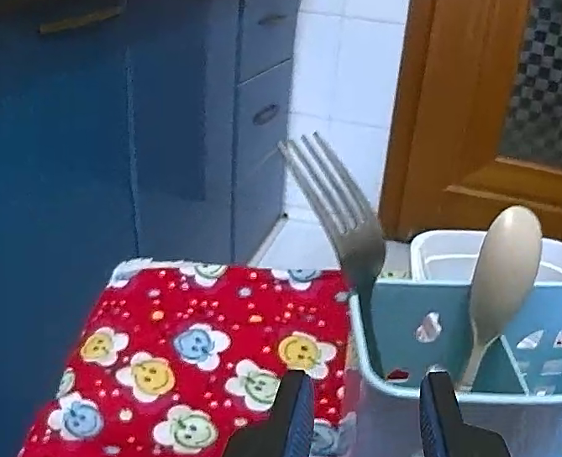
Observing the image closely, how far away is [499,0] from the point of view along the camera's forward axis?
1.125 metres

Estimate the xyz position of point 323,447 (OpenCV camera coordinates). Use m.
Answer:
(0.022, 0.128, 0.286)

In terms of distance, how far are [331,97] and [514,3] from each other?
563 millimetres

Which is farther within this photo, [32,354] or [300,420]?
[32,354]

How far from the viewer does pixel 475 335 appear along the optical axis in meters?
0.201

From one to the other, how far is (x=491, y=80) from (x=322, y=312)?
1.083m

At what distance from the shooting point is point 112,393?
0.315 m

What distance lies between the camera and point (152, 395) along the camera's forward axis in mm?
319

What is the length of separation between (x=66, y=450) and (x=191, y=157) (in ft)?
2.373

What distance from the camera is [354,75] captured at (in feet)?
4.502

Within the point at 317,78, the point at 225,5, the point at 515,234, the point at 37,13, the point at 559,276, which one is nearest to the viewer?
the point at 515,234

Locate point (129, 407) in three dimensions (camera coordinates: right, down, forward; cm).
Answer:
(-10.0, 11.1, 31.0)

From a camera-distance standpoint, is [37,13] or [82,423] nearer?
[82,423]

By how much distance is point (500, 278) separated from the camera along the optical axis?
0.622ft

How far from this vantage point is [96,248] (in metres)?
0.703

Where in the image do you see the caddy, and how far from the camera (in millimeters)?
(536, 400), 145 millimeters

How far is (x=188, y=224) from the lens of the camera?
992mm

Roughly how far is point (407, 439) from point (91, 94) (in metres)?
0.592
